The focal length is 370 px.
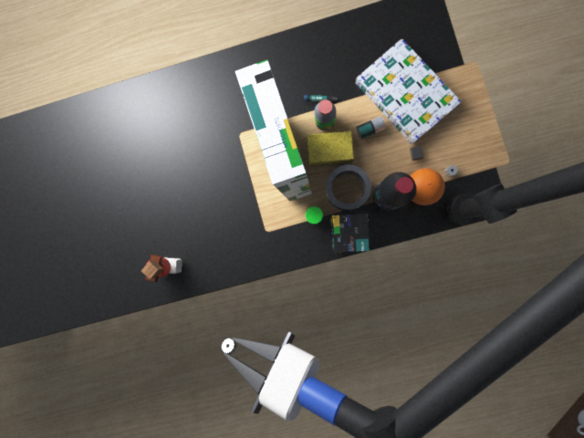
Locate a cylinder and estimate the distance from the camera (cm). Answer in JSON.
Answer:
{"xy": [314, 215], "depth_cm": 86.6}

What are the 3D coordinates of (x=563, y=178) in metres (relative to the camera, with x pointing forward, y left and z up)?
(0.527, -0.385, 0.058)

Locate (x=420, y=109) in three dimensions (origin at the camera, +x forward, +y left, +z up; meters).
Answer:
(0.854, -0.294, 0.252)

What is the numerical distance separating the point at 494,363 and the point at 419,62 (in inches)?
27.15

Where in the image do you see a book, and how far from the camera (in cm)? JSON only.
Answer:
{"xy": [407, 91], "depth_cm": 85.8}

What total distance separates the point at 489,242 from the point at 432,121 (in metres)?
1.042

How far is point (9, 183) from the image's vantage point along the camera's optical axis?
965mm

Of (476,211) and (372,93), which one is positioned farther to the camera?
(372,93)

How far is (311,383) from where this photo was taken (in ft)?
1.782

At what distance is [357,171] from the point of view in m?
0.842

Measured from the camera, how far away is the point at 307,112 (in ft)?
2.975

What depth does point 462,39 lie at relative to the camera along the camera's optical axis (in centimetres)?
171.6

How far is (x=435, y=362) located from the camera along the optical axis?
1660 millimetres

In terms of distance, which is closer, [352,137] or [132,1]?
[352,137]

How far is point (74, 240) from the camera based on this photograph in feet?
3.094

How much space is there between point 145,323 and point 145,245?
3.334ft

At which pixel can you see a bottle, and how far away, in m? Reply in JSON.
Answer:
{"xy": [394, 191], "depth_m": 0.719}

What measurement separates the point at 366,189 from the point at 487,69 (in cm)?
128.3

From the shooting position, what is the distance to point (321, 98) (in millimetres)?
892

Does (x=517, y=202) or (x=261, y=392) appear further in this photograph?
(x=517, y=202)

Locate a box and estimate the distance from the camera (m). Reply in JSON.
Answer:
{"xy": [349, 233], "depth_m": 0.694}
